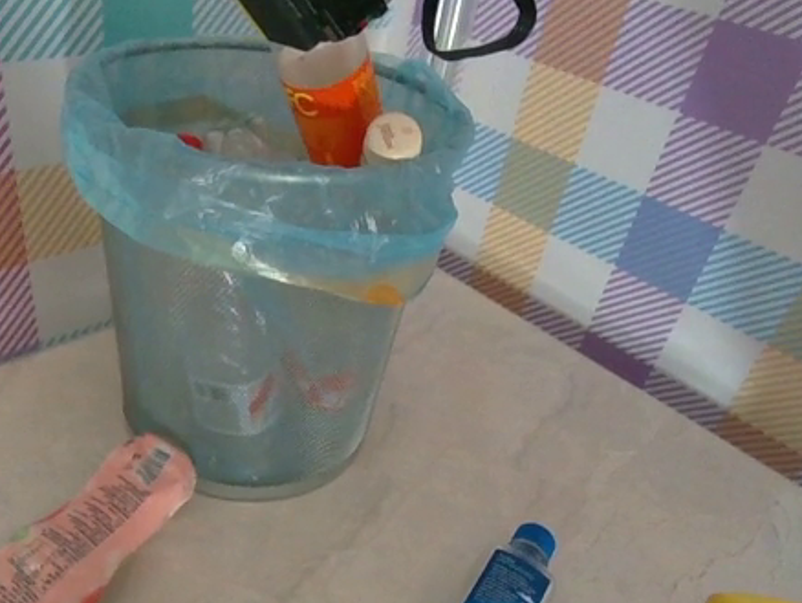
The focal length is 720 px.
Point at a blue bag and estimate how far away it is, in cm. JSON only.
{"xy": [147, 158], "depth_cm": 37.7}
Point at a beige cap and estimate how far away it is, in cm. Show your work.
Pixel: (392, 140)
Edges: (367, 136), (422, 136)
Size in the image = 422 − 367 = 55 px
Physical size ≈ 3.2 cm
Depth = focal length × physical size ÷ size in the image = 720 × 3.2 ÷ 55 = 41.9 cm
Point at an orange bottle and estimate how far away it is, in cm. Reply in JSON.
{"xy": [330, 103], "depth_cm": 41.7}
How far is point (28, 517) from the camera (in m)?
0.523
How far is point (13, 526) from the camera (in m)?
0.514
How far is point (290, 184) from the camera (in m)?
0.375
